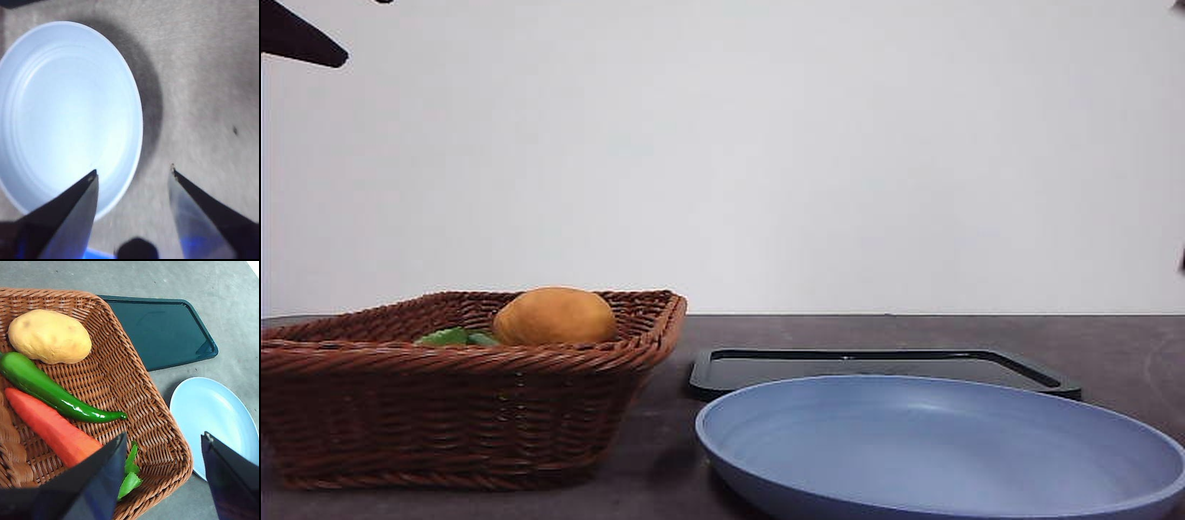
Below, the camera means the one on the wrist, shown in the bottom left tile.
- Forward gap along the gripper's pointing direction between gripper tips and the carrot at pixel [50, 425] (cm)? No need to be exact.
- 12 centimetres
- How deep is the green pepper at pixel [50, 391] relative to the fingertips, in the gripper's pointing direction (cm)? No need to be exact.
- 15 centimetres
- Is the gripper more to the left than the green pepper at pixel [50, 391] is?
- no
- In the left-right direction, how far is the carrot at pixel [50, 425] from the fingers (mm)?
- 123 millimetres to the left
